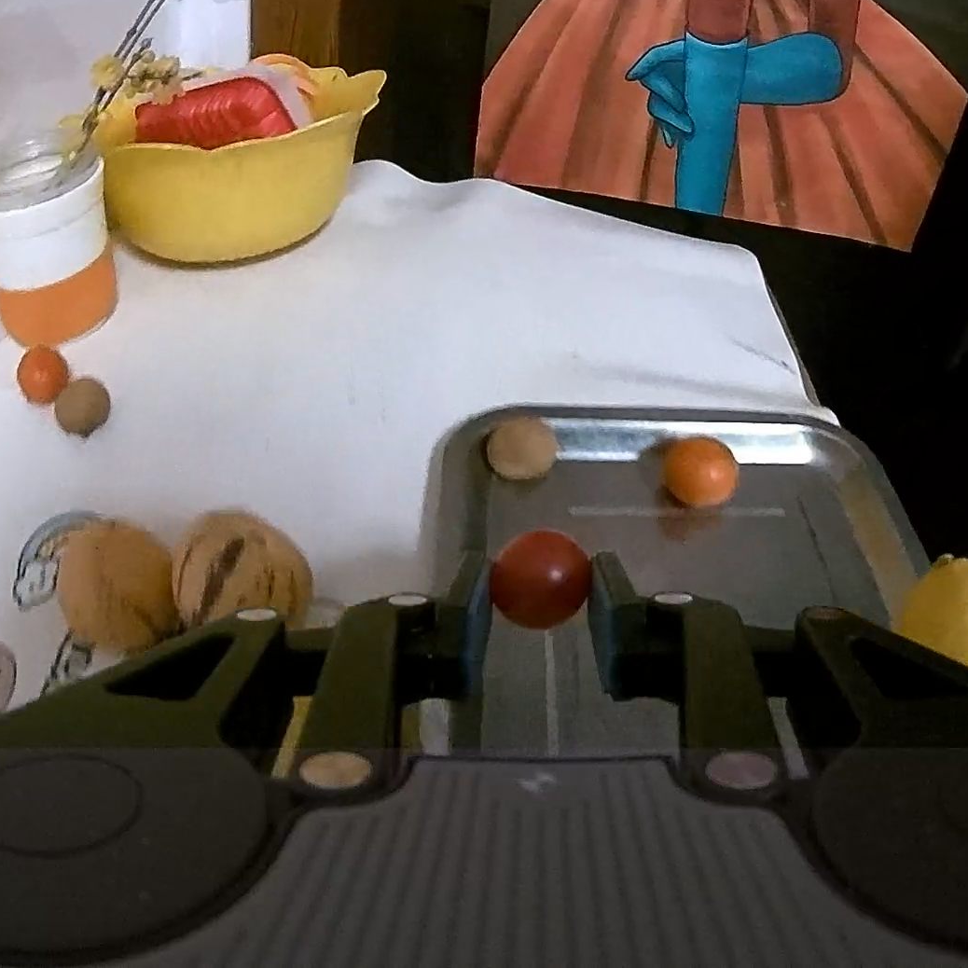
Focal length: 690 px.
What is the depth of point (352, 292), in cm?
40.8
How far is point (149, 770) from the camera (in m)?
0.054
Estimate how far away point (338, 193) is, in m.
0.436
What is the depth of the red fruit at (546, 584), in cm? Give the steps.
Actual span: about 2.1 cm
Edges: (502, 550), (578, 609)
Span in the image = sqrt((578 - 502)^2 + (609 - 550)^2) = 96 px
Depth = focal length * actual span / span in the image = 690 * 2.1 / 96 = 15.1 cm
